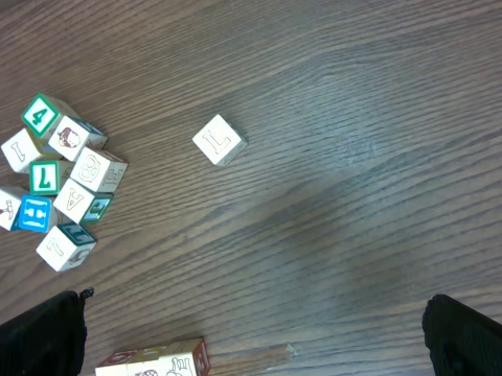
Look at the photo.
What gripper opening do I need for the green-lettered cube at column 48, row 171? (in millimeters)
34 mm

